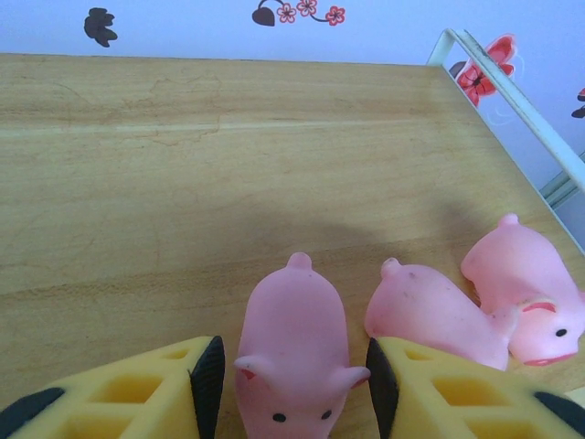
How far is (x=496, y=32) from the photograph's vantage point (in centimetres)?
41.2

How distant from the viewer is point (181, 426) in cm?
6.6

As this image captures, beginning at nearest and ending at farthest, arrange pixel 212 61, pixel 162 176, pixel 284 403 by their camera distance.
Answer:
1. pixel 284 403
2. pixel 162 176
3. pixel 212 61

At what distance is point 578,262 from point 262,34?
36.5 cm

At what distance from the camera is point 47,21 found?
0.37 m

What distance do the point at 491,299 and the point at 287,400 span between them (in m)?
0.08

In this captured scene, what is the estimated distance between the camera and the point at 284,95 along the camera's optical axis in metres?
0.18

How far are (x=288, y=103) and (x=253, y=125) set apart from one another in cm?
2.6

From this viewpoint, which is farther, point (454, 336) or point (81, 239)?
point (81, 239)

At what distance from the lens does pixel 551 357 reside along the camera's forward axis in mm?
112

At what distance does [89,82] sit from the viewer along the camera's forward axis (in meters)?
0.16

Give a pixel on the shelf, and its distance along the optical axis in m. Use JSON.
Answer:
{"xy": [184, 165], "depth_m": 0.147}

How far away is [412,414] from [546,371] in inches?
3.51

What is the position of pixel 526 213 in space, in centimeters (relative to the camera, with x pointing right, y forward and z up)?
(11.0, 16.8, 0.3)

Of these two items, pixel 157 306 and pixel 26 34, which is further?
pixel 26 34

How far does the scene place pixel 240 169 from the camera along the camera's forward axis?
0.15m

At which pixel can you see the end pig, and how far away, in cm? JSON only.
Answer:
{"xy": [526, 293], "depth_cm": 11.1}

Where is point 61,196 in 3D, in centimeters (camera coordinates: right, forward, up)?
(-8.3, 12.9, 0.8)

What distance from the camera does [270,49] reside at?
1.353 ft
